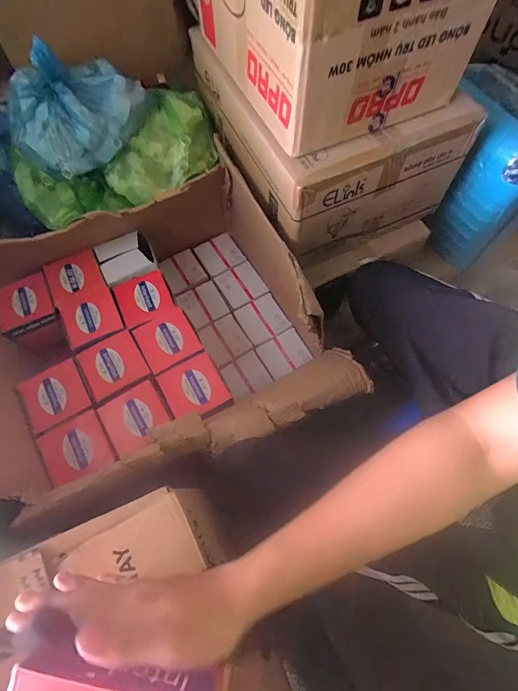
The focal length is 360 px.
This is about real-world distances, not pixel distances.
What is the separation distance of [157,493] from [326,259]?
59.8 centimetres

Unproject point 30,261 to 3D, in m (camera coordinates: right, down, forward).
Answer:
(-0.528, -0.195, 0.831)

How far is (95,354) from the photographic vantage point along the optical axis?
0.761m

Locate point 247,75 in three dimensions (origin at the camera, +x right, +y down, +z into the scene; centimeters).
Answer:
(-1.9, -47.3, 63.1)

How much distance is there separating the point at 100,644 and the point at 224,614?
7.9 cm

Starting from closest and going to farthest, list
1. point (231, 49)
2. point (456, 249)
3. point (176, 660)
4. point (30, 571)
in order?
point (176, 660) → point (30, 571) → point (231, 49) → point (456, 249)

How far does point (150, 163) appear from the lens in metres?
0.772

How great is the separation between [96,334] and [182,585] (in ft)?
2.043

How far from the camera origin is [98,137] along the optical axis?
0.730 meters

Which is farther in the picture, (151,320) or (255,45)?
(151,320)

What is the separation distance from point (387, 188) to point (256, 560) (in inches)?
26.39

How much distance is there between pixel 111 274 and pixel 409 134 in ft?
2.244

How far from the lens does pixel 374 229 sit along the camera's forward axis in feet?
2.605

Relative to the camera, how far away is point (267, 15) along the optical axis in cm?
51.0

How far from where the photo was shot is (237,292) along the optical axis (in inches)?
40.03

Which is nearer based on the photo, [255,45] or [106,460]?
[255,45]

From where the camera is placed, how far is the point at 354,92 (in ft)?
1.811

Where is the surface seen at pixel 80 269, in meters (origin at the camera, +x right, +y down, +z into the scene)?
(-0.420, -0.179, 0.848)

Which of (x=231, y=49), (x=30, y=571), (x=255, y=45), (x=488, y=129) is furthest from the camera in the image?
(x=488, y=129)

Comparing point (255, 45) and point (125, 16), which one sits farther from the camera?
point (125, 16)

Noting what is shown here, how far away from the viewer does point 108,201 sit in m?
0.835

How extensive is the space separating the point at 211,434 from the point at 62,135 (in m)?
0.654

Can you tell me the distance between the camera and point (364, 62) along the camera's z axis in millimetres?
523
